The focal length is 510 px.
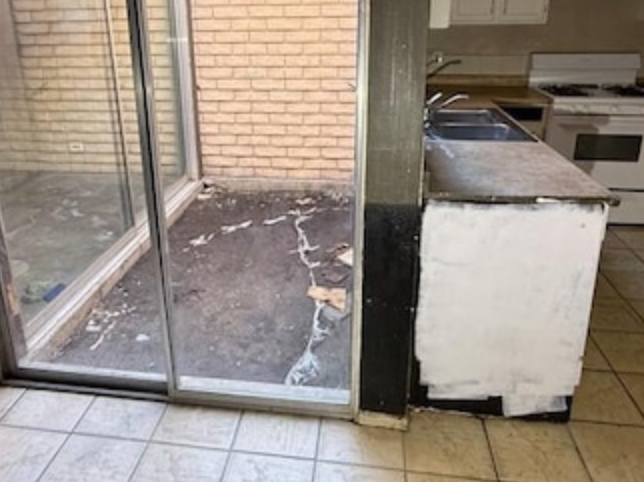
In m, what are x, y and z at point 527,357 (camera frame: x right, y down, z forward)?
(0.72, 0.39, 1.94)

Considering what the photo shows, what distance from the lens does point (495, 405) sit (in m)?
2.07

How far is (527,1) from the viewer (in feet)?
11.2

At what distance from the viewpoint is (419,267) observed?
1790 millimetres

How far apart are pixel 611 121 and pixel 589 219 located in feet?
6.38

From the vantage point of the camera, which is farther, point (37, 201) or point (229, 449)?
point (37, 201)

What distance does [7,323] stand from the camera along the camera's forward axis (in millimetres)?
2075

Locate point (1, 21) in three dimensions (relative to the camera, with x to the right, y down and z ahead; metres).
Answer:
(-1.52, -1.04, 2.23)

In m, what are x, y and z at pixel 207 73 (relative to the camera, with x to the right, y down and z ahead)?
(-0.91, -1.34, 3.84)

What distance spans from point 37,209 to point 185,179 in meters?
1.52

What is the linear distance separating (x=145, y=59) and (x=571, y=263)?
1571 mm

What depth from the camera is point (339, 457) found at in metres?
1.90

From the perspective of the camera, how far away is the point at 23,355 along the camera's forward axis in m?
2.19

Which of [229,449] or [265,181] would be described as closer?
[229,449]

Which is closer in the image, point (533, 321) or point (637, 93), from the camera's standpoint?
point (533, 321)

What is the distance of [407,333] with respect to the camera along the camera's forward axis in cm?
186

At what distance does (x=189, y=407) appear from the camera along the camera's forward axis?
6.87 ft

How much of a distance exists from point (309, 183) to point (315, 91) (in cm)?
76

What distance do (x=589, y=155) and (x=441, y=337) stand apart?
216 cm

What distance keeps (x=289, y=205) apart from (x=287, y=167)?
36 cm

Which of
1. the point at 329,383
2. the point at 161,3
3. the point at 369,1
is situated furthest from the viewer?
the point at 161,3

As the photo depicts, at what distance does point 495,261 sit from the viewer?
1.79m

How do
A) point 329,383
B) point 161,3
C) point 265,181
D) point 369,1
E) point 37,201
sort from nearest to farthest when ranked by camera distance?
point 369,1 → point 329,383 → point 37,201 → point 161,3 → point 265,181
